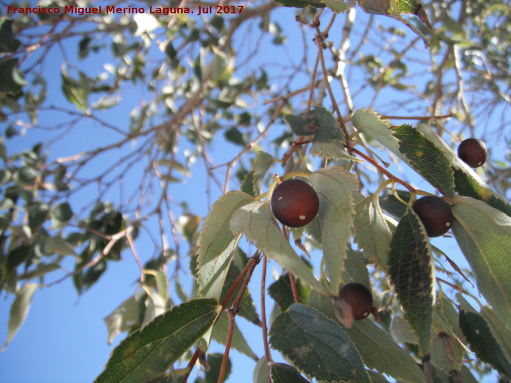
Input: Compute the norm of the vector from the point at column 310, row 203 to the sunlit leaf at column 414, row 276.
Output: 28 millimeters
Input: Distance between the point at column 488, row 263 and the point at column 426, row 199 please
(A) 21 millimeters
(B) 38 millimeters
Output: (A)
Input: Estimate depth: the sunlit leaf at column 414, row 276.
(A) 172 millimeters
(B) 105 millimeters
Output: (B)
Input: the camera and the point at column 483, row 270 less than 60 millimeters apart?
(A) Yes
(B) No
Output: (B)
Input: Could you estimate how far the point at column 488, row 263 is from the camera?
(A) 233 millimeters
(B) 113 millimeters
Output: (B)
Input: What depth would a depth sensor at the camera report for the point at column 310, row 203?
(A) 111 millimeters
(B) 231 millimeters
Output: (A)
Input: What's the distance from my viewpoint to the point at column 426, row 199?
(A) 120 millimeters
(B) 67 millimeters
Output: (A)
